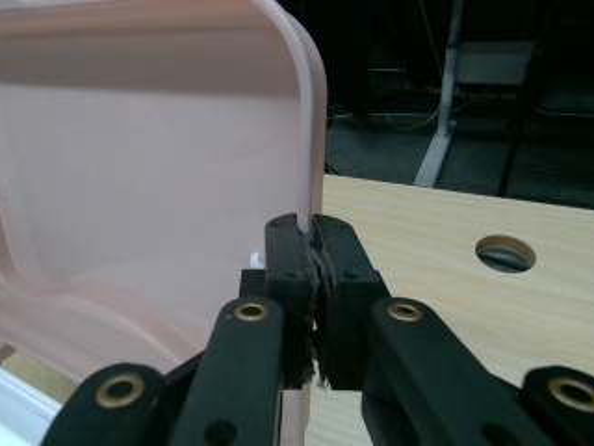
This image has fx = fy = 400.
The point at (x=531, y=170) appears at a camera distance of 1485 mm.
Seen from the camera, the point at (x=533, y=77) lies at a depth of 1047 mm.
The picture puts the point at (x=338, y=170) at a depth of 1657 mm.
